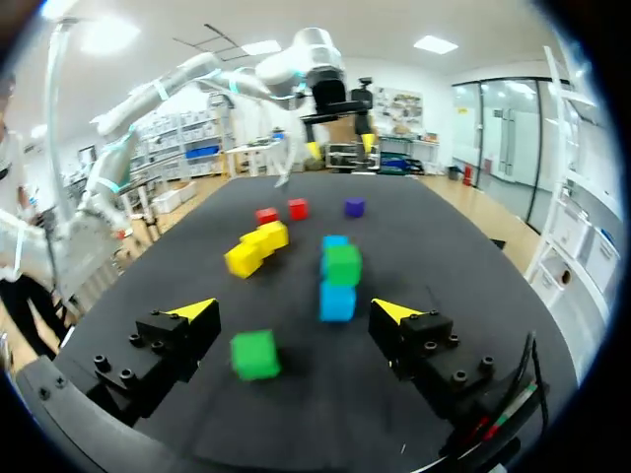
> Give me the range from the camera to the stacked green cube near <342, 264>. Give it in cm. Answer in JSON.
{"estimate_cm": 18.4}
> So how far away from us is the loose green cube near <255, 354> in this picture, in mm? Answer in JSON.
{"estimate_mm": 133}
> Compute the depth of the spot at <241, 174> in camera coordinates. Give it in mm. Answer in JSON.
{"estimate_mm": 3994}
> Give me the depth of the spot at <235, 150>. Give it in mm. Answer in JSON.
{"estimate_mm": 2136}
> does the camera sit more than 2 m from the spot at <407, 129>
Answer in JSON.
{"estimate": true}
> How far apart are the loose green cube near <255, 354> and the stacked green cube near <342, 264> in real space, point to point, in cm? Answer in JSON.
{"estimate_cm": 10.7}
